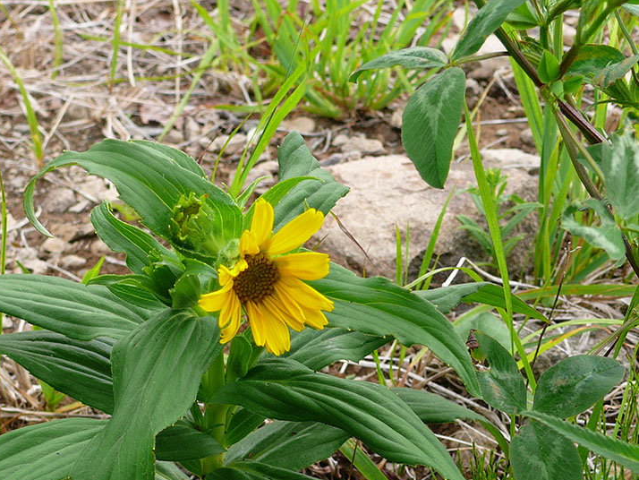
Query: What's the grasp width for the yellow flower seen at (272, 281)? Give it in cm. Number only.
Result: 4.6
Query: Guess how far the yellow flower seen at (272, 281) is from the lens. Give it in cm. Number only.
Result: 45.8
